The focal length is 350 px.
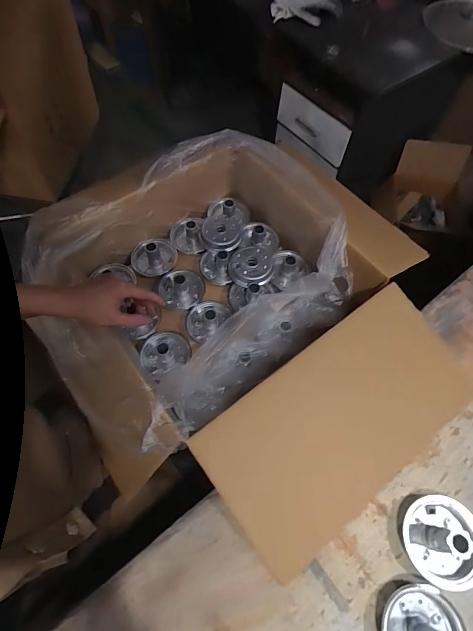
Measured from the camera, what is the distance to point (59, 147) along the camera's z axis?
1.10 meters

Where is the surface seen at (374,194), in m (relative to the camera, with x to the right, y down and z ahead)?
(0.541, -0.475, 1.380)

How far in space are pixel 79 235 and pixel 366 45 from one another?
3.330 feet

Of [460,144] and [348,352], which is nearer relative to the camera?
[348,352]

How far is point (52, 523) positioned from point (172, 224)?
1.955 feet

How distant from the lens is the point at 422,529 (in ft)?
1.48

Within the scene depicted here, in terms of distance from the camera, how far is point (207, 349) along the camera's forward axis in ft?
1.88

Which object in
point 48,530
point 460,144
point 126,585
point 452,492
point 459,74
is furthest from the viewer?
point 460,144

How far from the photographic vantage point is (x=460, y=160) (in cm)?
123.1

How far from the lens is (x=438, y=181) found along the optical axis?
1300 mm

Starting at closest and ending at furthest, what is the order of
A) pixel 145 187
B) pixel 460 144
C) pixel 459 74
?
pixel 145 187
pixel 459 74
pixel 460 144

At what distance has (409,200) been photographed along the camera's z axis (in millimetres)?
1368

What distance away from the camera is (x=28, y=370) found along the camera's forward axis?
26.33 inches

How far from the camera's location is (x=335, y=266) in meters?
0.61

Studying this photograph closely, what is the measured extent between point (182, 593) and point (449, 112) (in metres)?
1.41

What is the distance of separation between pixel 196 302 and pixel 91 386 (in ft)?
0.84

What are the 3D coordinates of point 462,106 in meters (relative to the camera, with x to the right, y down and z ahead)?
(0.706, -0.655, 1.098)

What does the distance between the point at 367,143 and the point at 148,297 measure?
1069 mm

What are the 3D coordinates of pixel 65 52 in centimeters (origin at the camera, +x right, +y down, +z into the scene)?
(-50.8, -78.5, 104.7)

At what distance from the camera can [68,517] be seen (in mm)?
337

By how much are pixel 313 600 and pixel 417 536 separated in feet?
0.50

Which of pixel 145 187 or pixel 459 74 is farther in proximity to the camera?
pixel 459 74

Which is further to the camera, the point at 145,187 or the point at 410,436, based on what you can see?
the point at 145,187
